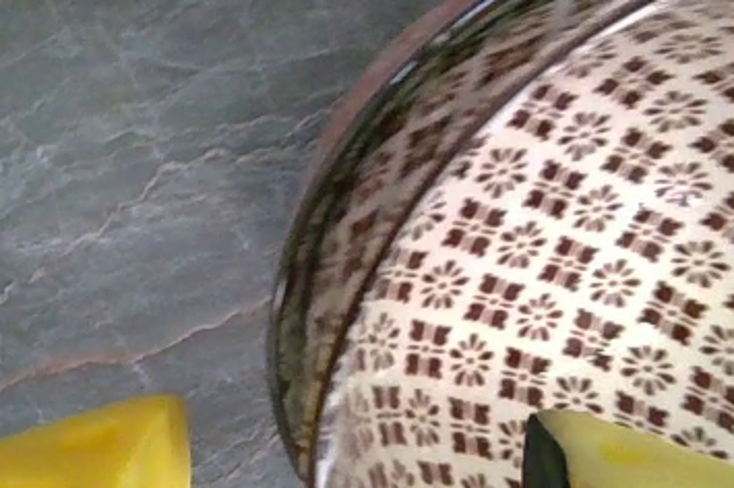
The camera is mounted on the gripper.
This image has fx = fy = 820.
measured fingertip distance to the brown bowl @ 687,257 ... 9 cm
